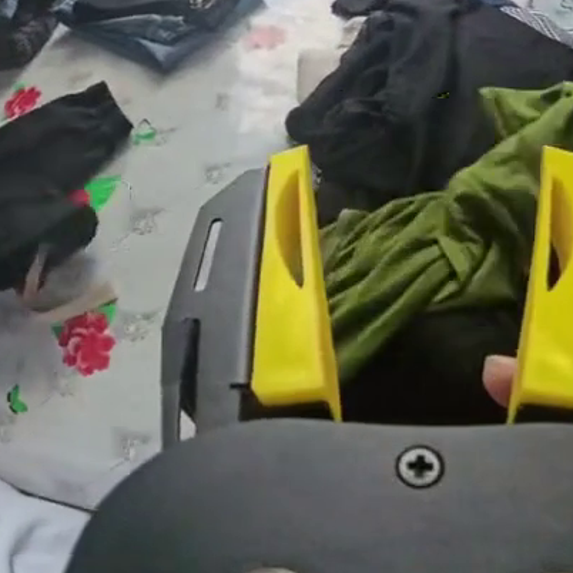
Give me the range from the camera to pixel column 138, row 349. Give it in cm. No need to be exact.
49 cm from the camera.
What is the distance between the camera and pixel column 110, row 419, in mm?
Approximately 464 mm.
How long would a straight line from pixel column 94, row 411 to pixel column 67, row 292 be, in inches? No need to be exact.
Around 6 in.
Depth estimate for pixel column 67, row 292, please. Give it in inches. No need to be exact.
Close to 20 in.
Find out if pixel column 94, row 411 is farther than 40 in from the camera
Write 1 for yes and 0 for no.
0
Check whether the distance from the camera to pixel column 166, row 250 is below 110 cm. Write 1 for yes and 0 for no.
1
